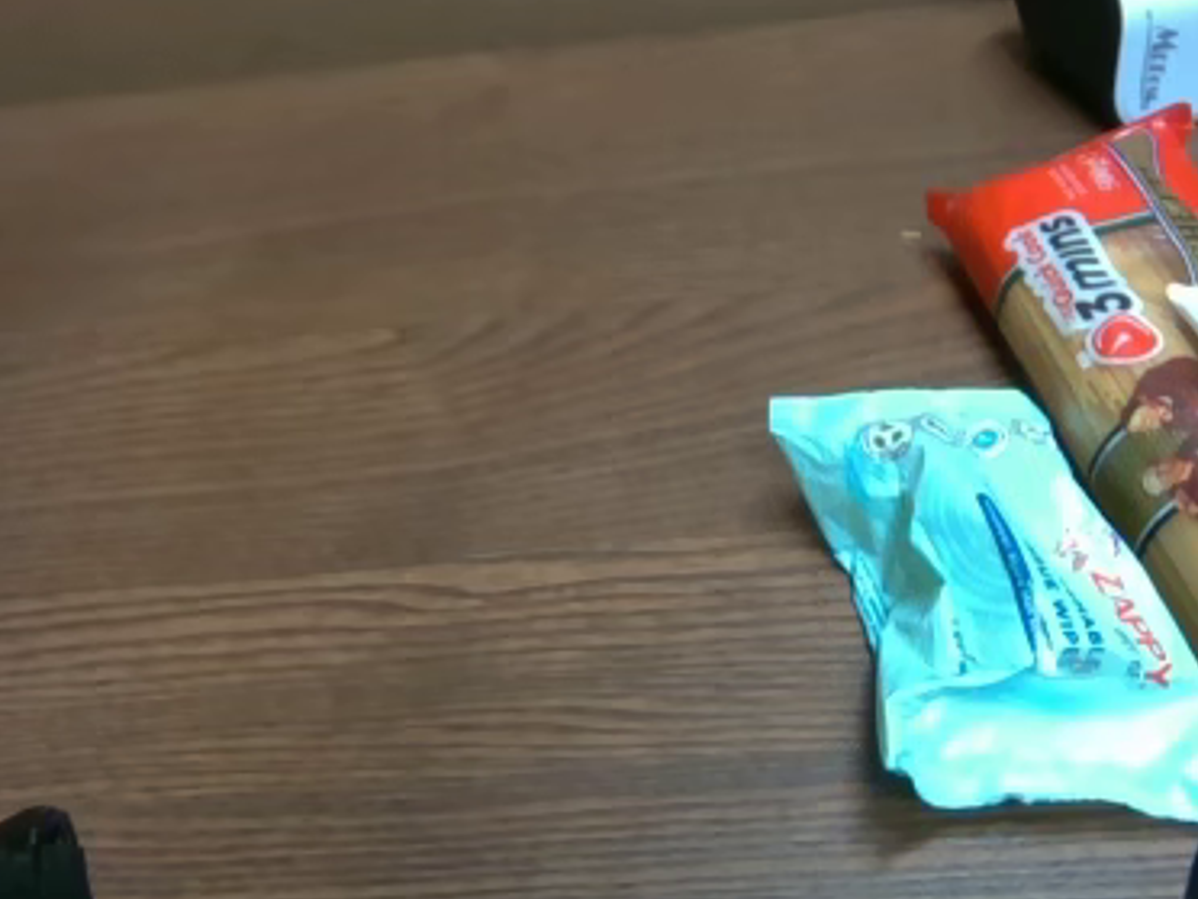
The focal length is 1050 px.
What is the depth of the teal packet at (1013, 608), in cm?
25.1
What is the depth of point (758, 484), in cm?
32.3
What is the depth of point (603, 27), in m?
0.597
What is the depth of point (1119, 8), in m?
0.415
